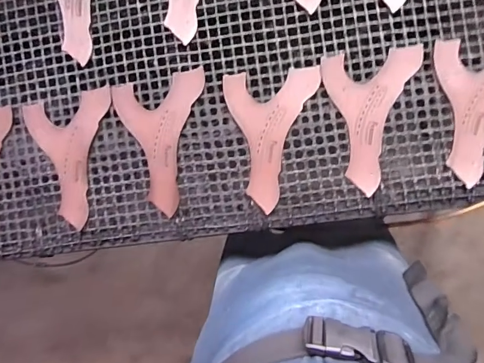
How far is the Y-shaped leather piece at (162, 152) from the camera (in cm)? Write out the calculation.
Edges: (173, 73), (173, 215)
Actual size ~ 22.4 cm
Size in pixels = 215 - 73 = 142 px
Focal length ~ 400 px
Depth = focal length * actual size / size in pixels = 400 * 22.4 / 142 = 63.1 cm
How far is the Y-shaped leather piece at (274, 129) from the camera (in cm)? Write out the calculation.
Edges: (318, 66), (267, 214)
Actual size ~ 24.4 cm
Size in pixels = sqrt((318 - 267)**2 + (214 - 66)**2) = 157 px
Depth = focal length * actual size / size in pixels = 400 * 24.4 / 157 = 62.2 cm
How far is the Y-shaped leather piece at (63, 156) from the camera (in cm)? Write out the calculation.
Edges: (82, 92), (82, 228)
Actual size ~ 22.4 cm
Size in pixels = 228 - 92 = 136 px
Depth = focal length * actual size / size in pixels = 400 * 22.4 / 136 = 65.9 cm
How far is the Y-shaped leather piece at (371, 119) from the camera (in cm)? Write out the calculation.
Edges: (422, 44), (367, 196)
Actual size ~ 24.5 cm
Size in pixels = sqrt((422 - 367)**2 + (196 - 44)**2) = 162 px
Depth = focal length * actual size / size in pixels = 400 * 24.5 / 162 = 60.5 cm
